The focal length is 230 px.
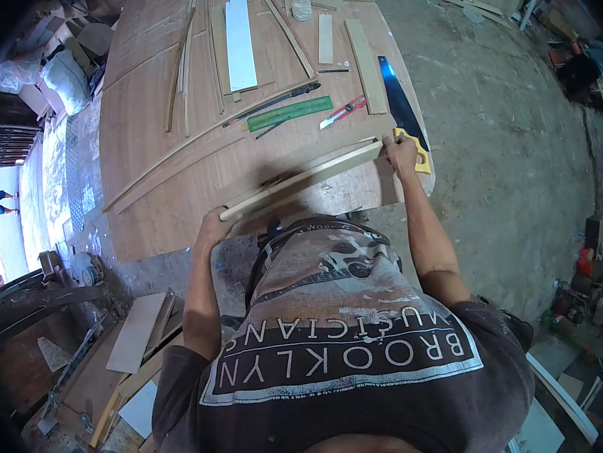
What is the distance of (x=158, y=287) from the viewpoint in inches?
62.46

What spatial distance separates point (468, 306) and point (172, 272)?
1820 mm

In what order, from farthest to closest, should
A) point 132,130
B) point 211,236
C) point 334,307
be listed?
point 132,130
point 211,236
point 334,307

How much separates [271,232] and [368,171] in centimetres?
33.4

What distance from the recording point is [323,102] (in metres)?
0.62

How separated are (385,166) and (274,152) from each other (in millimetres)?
326

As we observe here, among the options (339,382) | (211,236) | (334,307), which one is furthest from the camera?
(211,236)

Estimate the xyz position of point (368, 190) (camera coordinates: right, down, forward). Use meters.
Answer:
(0.193, -0.106, 0.650)

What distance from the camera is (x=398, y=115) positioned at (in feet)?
1.98

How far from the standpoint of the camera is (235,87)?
23.21 inches

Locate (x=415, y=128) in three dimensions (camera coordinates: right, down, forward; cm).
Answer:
(34.3, -30.2, 60.2)

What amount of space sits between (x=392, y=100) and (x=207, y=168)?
0.61 metres

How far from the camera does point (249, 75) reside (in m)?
0.58

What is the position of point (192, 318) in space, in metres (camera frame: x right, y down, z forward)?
(-0.215, 0.177, 0.393)

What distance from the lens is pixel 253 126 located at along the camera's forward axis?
24.80 inches

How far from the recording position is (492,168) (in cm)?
132.9

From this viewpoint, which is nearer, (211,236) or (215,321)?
(215,321)

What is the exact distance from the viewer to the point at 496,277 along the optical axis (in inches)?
58.02

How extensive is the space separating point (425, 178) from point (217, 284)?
1515 millimetres

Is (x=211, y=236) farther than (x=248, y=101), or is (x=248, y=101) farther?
(x=248, y=101)

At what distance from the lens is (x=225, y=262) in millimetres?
1501

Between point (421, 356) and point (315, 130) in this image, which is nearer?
point (421, 356)

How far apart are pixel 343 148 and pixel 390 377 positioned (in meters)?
0.59
